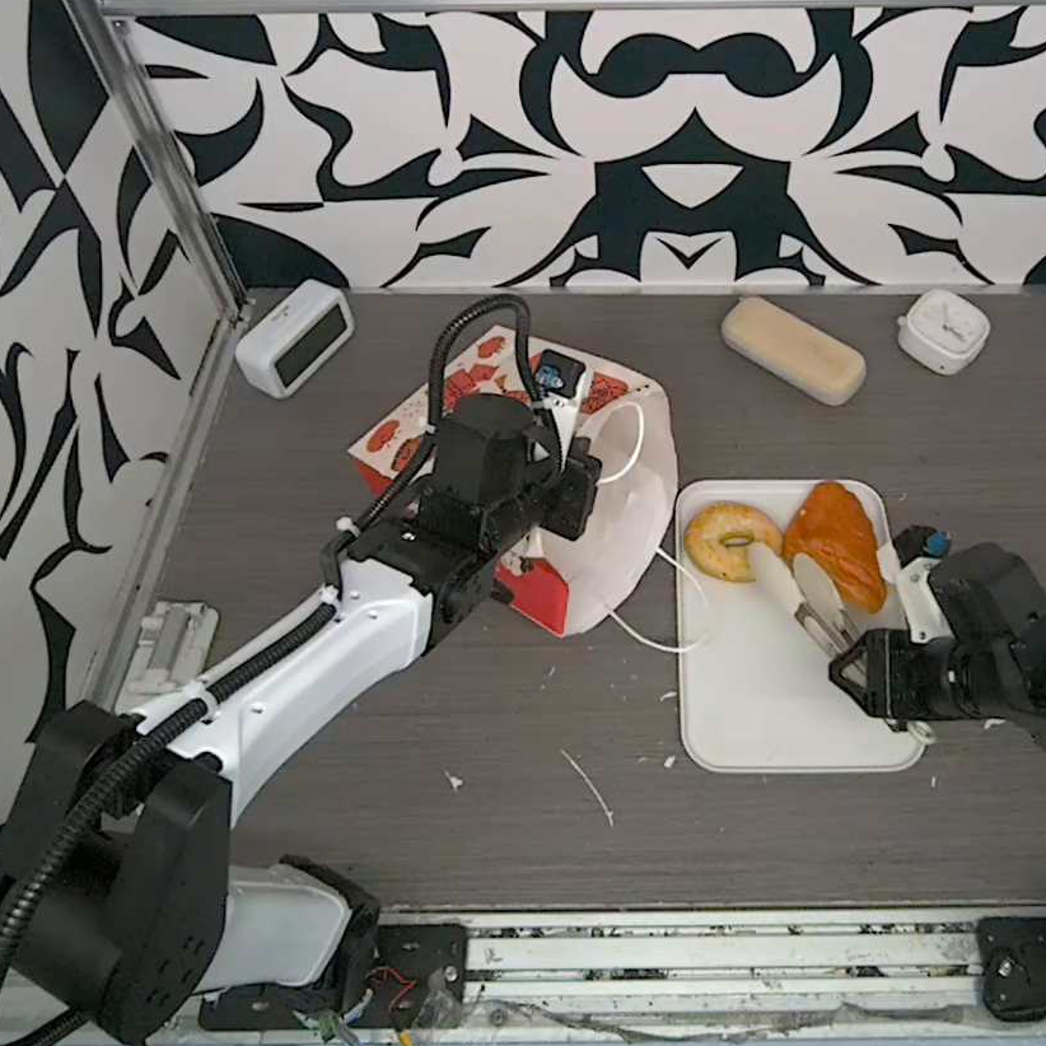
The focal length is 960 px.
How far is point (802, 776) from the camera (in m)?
0.879
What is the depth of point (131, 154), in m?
1.061
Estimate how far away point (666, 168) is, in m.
1.136
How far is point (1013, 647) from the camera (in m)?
0.619
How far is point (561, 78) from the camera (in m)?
1.053
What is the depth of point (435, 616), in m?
0.614
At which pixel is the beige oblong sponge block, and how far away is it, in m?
(793, 350), 1.127 m
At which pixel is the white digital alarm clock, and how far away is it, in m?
(309, 330), 1.100 m
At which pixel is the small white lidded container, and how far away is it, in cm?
(939, 328), 115.3 cm
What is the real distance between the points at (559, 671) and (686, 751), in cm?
14.2
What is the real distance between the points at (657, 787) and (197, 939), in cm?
46.5
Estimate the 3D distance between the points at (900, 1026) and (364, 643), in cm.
52.0
